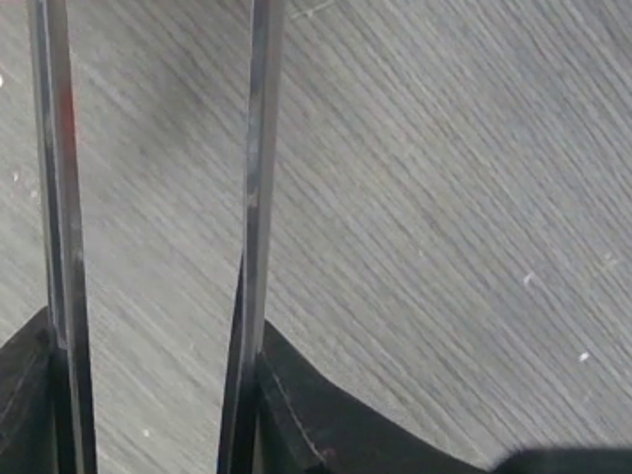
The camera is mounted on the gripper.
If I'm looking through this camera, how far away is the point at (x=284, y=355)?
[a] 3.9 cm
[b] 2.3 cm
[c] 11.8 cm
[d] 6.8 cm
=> [c]
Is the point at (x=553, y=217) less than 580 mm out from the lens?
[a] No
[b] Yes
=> [b]
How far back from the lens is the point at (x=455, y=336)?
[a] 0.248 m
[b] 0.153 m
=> [a]
